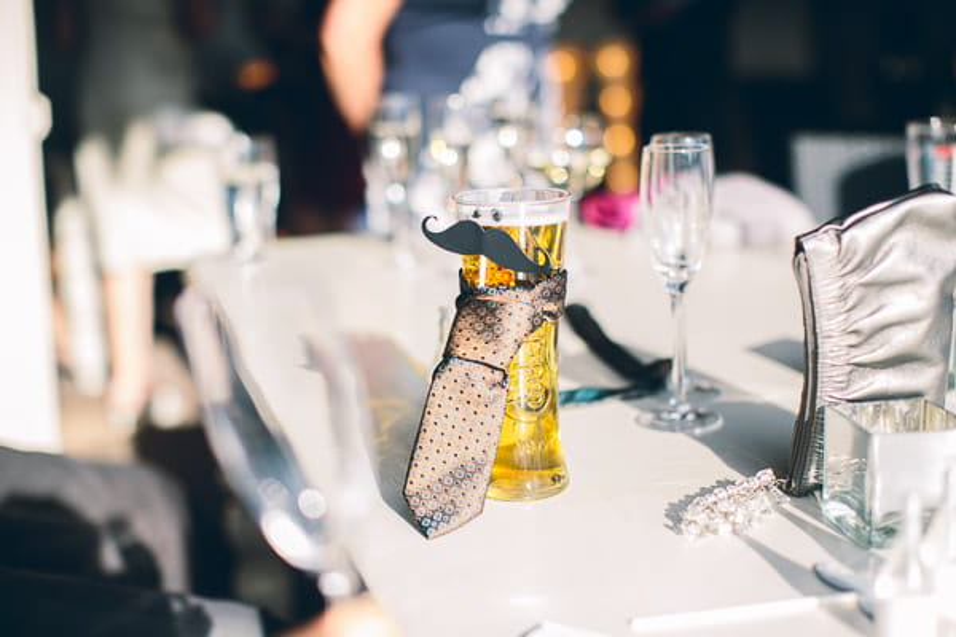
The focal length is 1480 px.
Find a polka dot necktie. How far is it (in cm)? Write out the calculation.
Pixel: (472, 402)
Edge pixels: (424, 532), (517, 287)
Size in the image = sqrt((517 - 424)**2 + (532 - 287)**2) = 262 px
Actual size ~ 16.1 cm
Distance = focal length * actual size / size in the image = 1480 * 16.1 / 262 = 90.9 cm
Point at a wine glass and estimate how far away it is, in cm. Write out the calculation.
Pixel: (676, 254)
Edge pixels: (673, 145), (682, 429)
Size in the image = sqrt((682 - 673)**2 + (429 - 145)**2) = 284 px
Actual size ~ 20.5 cm
Distance = focal length * actual size / size in the image = 1480 * 20.5 / 284 = 106.8 cm
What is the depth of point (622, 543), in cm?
88.4
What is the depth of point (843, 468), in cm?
87.2
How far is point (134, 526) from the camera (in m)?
1.339
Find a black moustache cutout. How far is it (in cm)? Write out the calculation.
Pixel: (488, 246)
Edge pixels: (423, 225), (550, 265)
Size in the image = sqrt((550 - 423)**2 + (265 - 225)**2) = 133 px
Actual size ~ 8.1 cm
Distance = focal length * actual size / size in the image = 1480 * 8.1 / 133 = 90.1 cm
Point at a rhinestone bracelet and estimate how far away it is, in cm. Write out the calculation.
Pixel: (732, 507)
Edge pixels: (679, 527), (781, 481)
Size in the image = sqrt((781 - 679)**2 + (527 - 481)**2) = 112 px
Actual size ~ 6.8 cm
Distance = focal length * actual size / size in the image = 1480 * 6.8 / 112 = 89.9 cm
